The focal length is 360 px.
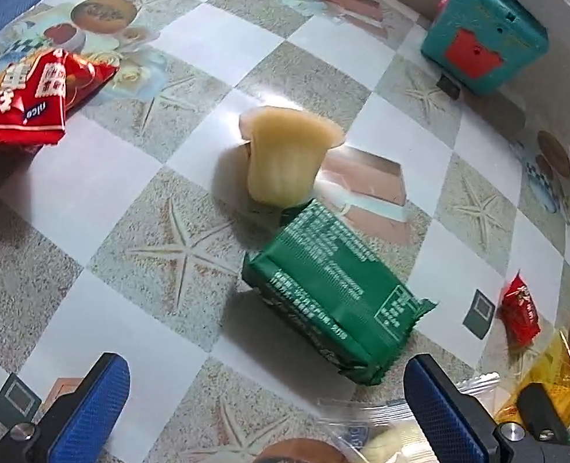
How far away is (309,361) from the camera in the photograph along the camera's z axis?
5.87 inches

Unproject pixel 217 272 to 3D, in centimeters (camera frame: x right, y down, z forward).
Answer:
(-2.9, 1.8, 15.2)

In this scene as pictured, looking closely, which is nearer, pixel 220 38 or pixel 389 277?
pixel 389 277

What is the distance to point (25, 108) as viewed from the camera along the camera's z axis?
0.383 feet

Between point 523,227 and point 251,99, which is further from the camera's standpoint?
point 523,227

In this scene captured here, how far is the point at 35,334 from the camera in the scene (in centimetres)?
12.1

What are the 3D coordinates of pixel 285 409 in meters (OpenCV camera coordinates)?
(0.001, 0.076, 0.140)

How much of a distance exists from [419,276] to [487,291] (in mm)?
53

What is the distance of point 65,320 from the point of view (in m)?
0.127

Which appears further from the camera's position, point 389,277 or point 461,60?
point 461,60

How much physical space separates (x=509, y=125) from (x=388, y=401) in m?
0.248

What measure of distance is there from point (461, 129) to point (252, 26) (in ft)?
0.529

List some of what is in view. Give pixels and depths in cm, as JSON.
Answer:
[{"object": "red snack bag", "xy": [25, 104], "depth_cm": 11.7}, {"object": "yellow jelly cup", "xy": [286, 156], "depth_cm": 14.5}, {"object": "green snack pack", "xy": [333, 304], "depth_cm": 13.5}]

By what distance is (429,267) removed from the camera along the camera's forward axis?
18.1 centimetres

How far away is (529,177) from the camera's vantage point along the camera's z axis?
0.238 metres

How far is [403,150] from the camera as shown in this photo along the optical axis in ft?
0.670

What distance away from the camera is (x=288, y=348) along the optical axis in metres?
0.149
